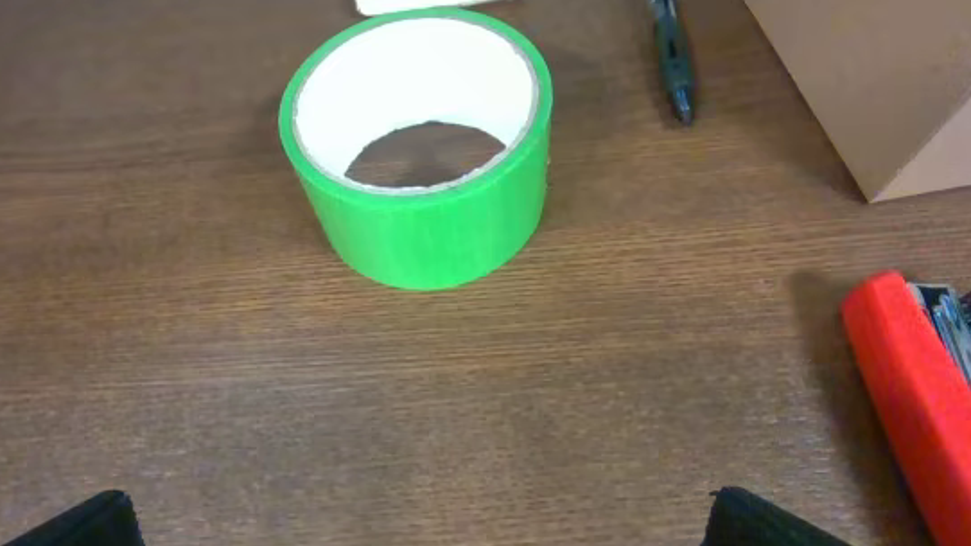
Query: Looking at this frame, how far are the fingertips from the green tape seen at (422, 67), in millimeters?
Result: Close to 181 millimeters.
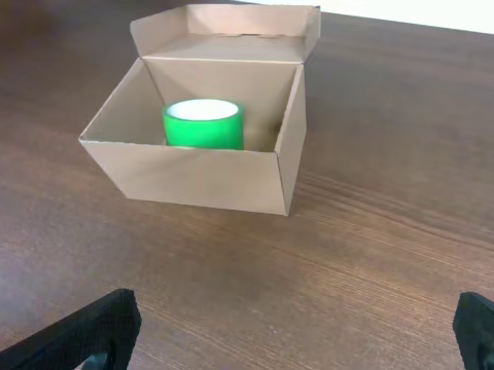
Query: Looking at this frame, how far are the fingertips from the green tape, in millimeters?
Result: Close to 277 millimeters.
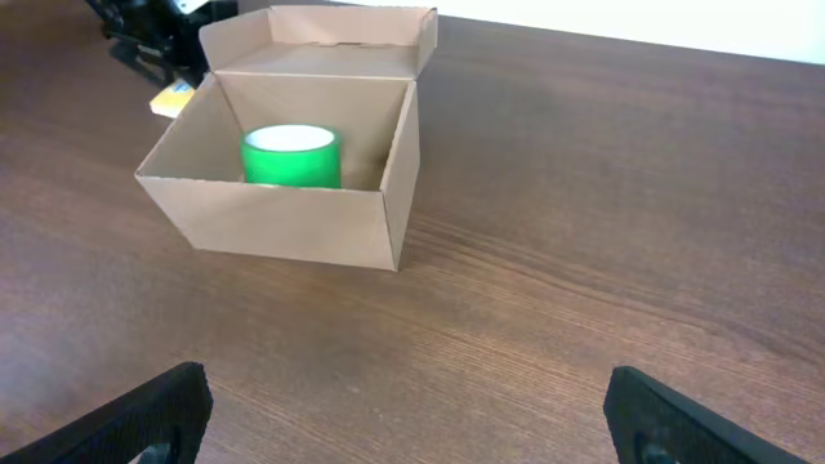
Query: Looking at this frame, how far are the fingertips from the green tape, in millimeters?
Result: Close to 280 millimeters.
